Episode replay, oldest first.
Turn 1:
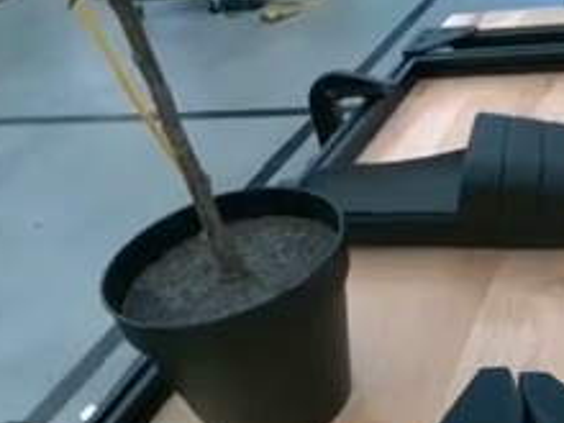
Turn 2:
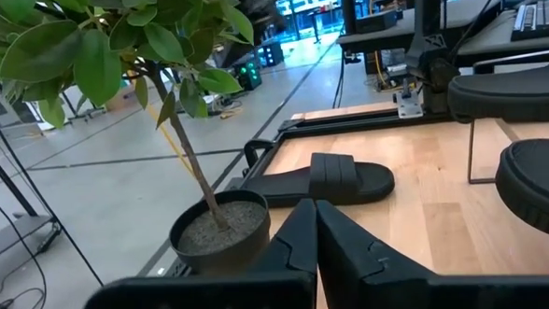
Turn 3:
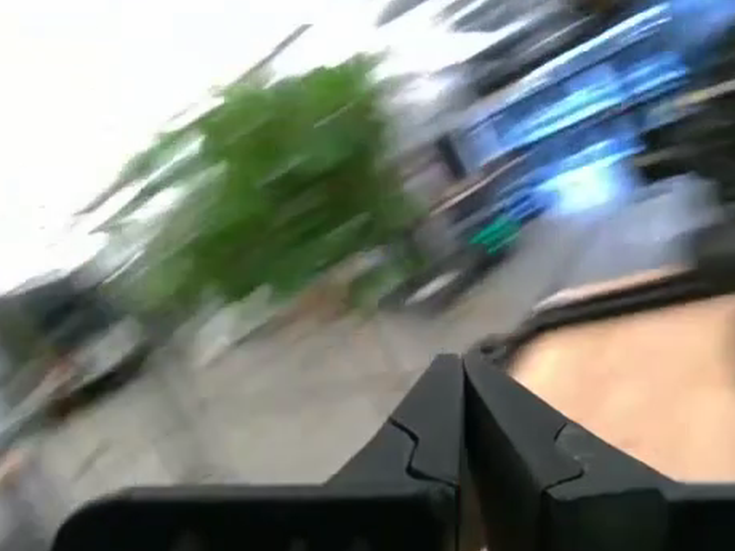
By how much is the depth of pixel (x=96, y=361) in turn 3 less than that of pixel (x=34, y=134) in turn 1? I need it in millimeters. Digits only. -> 1189
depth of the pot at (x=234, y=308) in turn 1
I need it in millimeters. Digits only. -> 391
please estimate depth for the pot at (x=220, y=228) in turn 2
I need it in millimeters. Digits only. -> 361
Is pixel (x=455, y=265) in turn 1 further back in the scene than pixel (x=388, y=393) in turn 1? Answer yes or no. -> Yes
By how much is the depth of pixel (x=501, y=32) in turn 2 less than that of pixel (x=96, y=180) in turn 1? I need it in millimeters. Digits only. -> 2096
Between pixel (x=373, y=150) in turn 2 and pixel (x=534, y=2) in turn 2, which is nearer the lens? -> pixel (x=373, y=150) in turn 2
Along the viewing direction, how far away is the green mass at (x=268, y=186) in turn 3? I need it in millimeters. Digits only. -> 339
